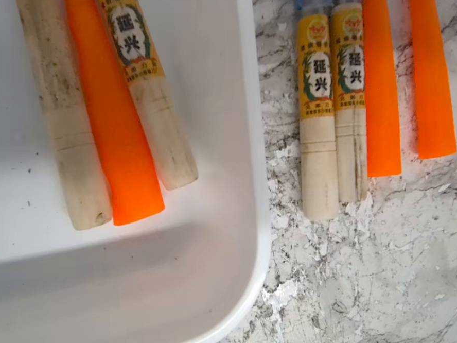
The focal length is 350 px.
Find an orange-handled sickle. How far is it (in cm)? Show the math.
Pixel: (120, 138)
Edge pixels: (84, 95), (126, 85)
Span in the image = √((126 − 84)² + (95 − 85)²) = 43 px
True span ≈ 2.4 cm
Distance = focal length × true span ÷ span in the image = 350 × 2.4 ÷ 43 = 19.5 cm
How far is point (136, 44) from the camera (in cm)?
19.6
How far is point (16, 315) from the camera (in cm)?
21.0
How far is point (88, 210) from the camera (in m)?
0.195
